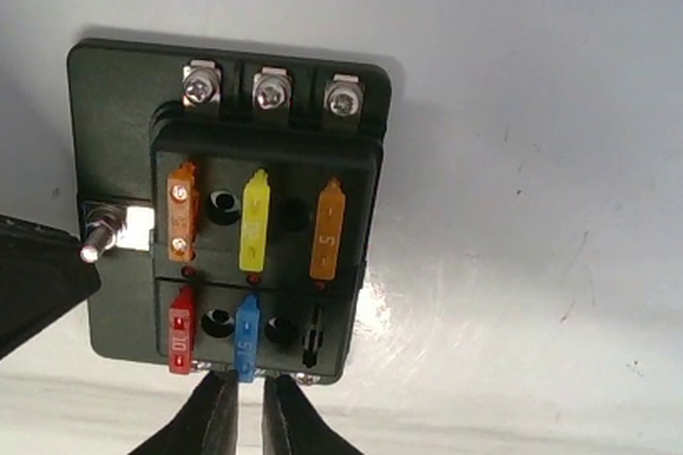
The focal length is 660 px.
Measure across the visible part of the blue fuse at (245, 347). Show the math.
Actual span ≈ 2.1 cm
Endpoints: (243, 382), (249, 295)
Span in pixels = √((249 − 243)² + (382 − 295)²) = 87 px
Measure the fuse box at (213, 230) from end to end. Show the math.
Actual span ≈ 7.4 cm
Endpoints: (200, 369), (232, 51)
Span in pixels = √((232 − 200)² + (369 − 51)²) = 320 px
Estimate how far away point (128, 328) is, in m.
0.180
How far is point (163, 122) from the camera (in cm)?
14.0
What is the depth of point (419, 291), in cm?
16.9
